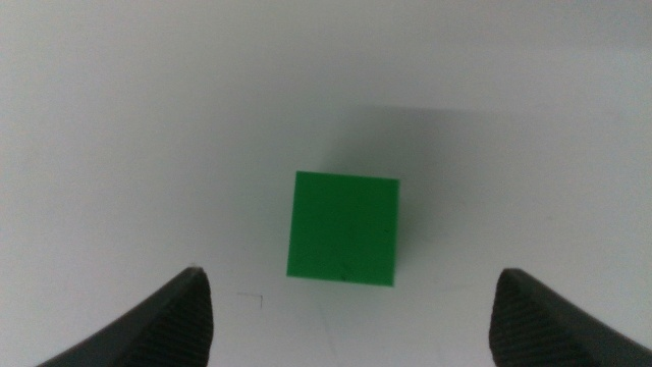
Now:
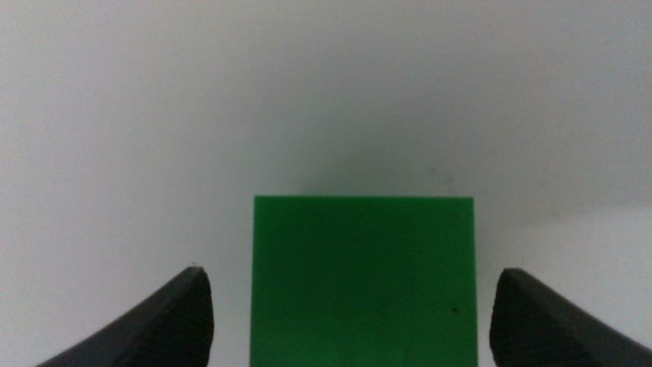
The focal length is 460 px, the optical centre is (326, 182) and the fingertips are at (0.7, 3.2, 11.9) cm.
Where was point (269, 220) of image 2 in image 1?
[303, 187]
